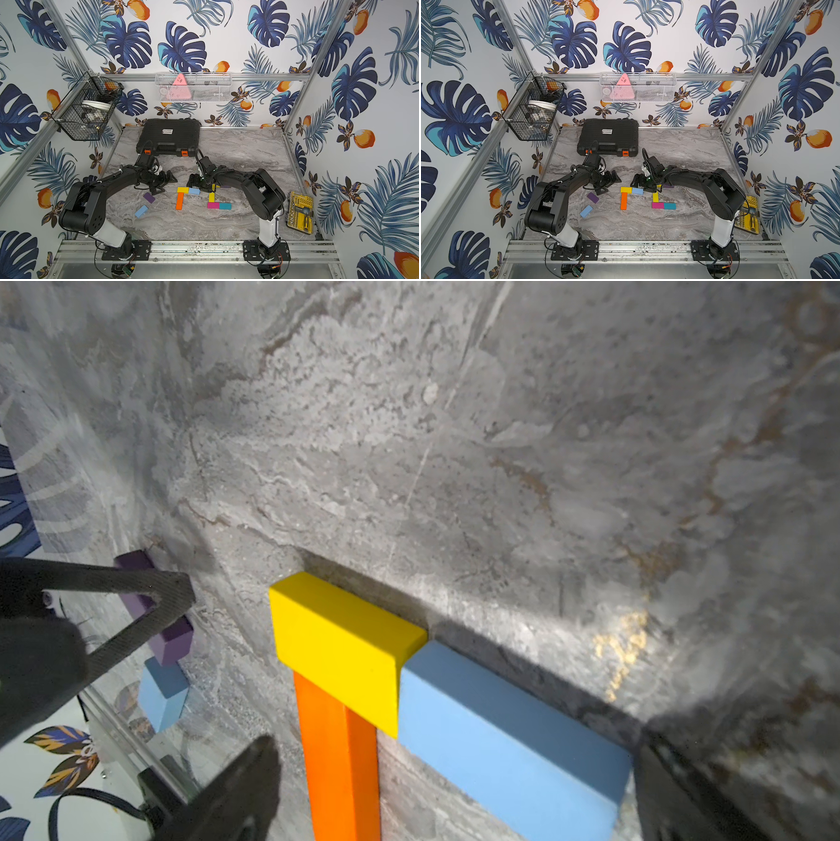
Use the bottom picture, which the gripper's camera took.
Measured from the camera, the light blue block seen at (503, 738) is 10.0 centimeters away.
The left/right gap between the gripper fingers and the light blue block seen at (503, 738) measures 0.9 centimeters to the right.
